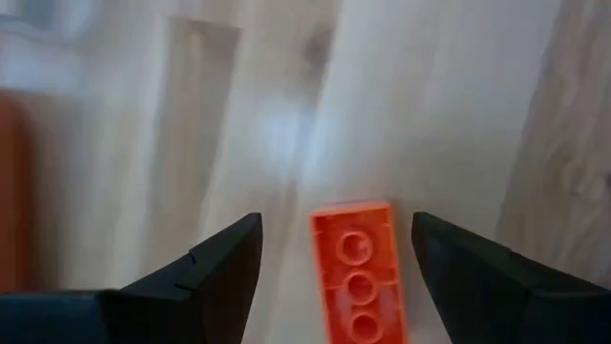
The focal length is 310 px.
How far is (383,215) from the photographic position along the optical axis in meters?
0.122

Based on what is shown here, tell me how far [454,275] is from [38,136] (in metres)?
0.213

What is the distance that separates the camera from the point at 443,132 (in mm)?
136

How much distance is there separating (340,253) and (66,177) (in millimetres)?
155

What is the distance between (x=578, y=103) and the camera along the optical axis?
0.126 meters

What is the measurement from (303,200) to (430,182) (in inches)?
2.29

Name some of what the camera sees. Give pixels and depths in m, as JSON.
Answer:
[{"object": "orange block", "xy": [358, 271], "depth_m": 0.123}]

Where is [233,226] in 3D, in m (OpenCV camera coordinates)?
(-0.022, 0.016, 0.093)

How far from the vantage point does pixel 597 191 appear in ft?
0.415

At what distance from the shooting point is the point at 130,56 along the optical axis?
0.160m

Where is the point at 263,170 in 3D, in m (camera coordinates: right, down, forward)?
(-0.020, -0.001, 0.151)

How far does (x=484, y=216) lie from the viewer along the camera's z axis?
0.135 m

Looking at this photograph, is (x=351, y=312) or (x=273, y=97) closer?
(x=351, y=312)

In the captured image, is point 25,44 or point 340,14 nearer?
point 340,14

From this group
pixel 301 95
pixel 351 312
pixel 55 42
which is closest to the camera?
pixel 351 312

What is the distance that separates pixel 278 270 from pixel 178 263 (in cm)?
8.9

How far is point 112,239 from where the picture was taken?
0.168 meters

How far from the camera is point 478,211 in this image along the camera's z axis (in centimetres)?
13.5
